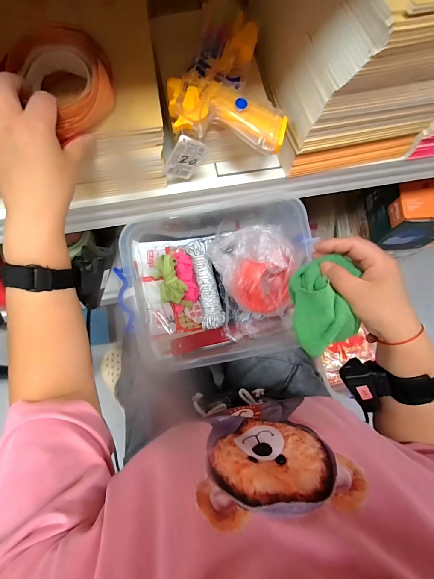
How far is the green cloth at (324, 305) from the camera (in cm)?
35.9
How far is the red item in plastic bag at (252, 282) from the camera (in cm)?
49.3
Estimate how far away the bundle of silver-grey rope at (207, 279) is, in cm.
54.2
